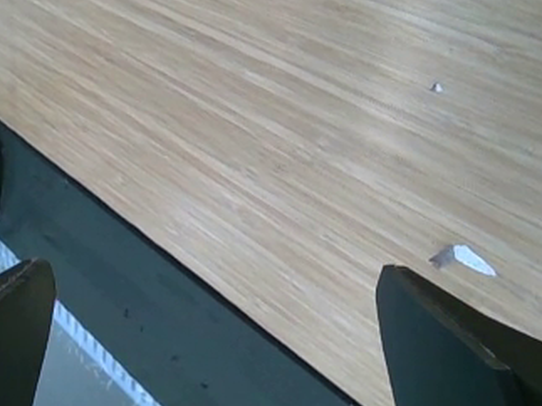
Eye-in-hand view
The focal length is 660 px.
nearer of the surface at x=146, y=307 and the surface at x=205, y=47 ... The surface at x=205, y=47.
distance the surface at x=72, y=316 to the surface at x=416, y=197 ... 11.9 in.
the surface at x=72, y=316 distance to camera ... 18.2 in.
